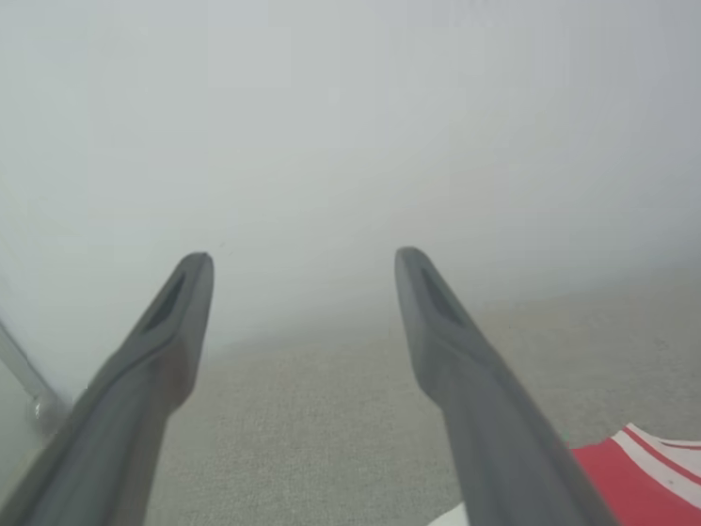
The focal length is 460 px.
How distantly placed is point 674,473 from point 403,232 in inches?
13.37

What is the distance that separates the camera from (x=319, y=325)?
2.002ft

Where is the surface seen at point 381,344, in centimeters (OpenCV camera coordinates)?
(2.8, 7.4, 43.0)

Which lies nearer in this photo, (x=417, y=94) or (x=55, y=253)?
(x=417, y=94)

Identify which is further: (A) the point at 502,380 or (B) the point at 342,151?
(B) the point at 342,151

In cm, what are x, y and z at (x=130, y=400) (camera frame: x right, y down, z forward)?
(-3.4, 2.1, 7.1)

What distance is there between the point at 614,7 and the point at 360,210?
0.321 m

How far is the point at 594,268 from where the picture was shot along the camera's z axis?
1.852 feet

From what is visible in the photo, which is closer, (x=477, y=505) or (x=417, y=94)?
(x=477, y=505)

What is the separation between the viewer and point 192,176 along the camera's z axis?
0.514m

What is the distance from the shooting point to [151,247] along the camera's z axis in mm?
559

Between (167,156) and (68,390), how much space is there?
41.7 centimetres

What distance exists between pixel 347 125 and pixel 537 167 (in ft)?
0.698

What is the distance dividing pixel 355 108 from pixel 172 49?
0.197 m

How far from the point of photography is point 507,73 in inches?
18.18

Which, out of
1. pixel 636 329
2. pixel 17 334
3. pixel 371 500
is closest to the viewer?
pixel 371 500

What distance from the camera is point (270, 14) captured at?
1.424 feet

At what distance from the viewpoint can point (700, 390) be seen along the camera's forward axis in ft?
1.032

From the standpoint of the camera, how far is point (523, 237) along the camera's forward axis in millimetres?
547

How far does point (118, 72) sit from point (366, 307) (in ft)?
1.288

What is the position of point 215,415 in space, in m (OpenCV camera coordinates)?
(-0.113, 0.127, 0.390)

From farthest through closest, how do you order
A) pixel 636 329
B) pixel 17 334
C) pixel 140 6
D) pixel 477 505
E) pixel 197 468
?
pixel 17 334 > pixel 140 6 > pixel 636 329 > pixel 197 468 > pixel 477 505

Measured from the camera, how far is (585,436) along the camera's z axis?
0.300m
